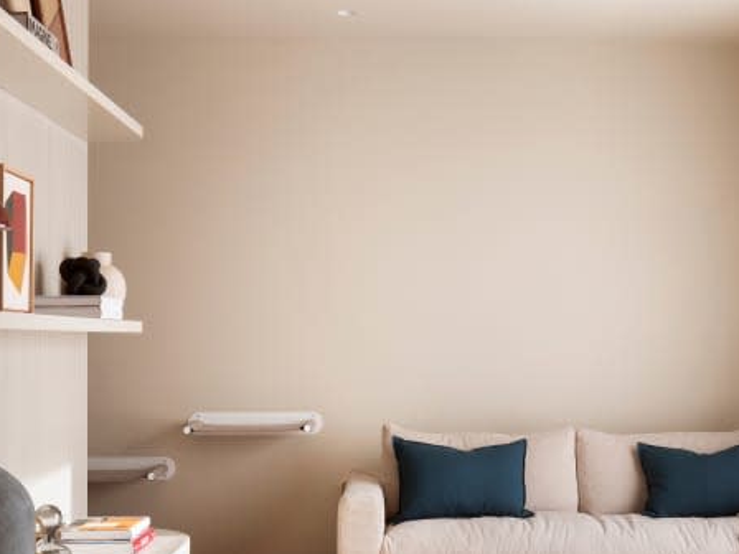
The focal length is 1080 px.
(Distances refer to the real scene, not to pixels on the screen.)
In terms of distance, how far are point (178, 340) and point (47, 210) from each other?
172cm

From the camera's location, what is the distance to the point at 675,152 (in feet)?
17.7

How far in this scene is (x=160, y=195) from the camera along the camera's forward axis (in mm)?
5320

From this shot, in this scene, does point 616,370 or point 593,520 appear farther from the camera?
point 616,370

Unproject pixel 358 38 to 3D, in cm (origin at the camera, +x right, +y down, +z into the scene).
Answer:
(-5, -117, 537)

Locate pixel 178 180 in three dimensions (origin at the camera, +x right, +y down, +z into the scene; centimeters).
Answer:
(-94, -47, 533)

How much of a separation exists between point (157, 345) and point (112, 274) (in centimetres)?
154

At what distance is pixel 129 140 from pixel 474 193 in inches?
66.8

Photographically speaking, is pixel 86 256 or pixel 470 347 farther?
pixel 470 347

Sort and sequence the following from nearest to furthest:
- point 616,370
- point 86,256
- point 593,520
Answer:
point 86,256
point 593,520
point 616,370

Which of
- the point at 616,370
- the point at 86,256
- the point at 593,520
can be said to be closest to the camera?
the point at 86,256

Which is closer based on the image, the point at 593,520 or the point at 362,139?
the point at 593,520

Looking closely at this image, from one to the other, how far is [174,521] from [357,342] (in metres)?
1.25

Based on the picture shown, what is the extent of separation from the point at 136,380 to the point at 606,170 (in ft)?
8.28

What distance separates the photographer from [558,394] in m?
5.32

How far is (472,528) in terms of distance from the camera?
14.4ft

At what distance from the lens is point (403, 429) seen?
4.94 meters

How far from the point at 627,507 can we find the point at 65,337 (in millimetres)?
2586

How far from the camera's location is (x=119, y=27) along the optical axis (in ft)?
17.0

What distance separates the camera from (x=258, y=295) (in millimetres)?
5311

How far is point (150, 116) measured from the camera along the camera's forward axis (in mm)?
5336

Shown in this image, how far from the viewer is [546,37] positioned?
5.37m

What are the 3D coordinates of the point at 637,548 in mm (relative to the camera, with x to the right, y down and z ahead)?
(1070, 1084, 4325)
